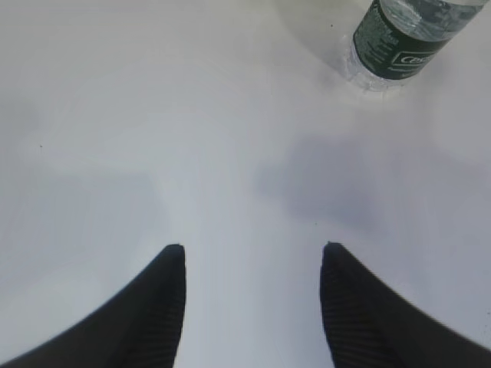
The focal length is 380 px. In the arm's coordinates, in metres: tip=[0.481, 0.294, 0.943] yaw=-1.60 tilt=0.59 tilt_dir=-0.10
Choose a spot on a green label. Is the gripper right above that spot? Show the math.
Green label: at (391, 54)
Going straight down, the gripper lands at: (239, 261)
Offset right in the picture ≈ 0.103 m
Offset up in the picture ≈ 0.143 m
Picture right, in the arm's axes = (cos(yaw), sin(yaw)) = (cos(-1.60), sin(-1.60)) = (-0.029, -1.000)
Picture up, in the arm's axes = (-sin(yaw), cos(yaw)) = (1.000, -0.029)
Move = offset right * picture right + offset up * picture up = 0.103 * (-0.029, -1.000) + 0.143 * (1.000, -0.029) = (0.140, -0.107) m
New position = tip + move = (0.481, 0.294) + (0.140, -0.107) = (0.621, 0.187) m
Length of the move = sqrt(0.140^2 + (-0.107)^2) = 0.176 m
Lined up (within 0.02 m)? 0.176 >= 0.02, so no
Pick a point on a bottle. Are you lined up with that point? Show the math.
Bottle: at (400, 34)
Going straight down, the gripper lands at: (239, 261)
Offset right in the picture ≈ 0.101 m
Offset up in the picture ≈ 0.146 m
Picture right, in the arm's axes = (cos(yaw), sin(yaw)) = (cos(-1.60), sin(-1.60)) = (-0.029, -1.000)
Picture up, in the arm's axes = (-sin(yaw), cos(yaw)) = (1.000, -0.029)
Move = offset right * picture right + offset up * picture up = 0.101 * (-0.029, -1.000) + 0.146 * (1.000, -0.029) = (0.143, -0.105) m
New position = tip + move = (0.481, 0.294) + (0.143, -0.105) = (0.624, 0.189) m
Length of the move = sqrt(0.143^2 + (-0.105)^2) = 0.177 m
Lined up (within 0.02 m)? 0.177 >= 0.02, so no
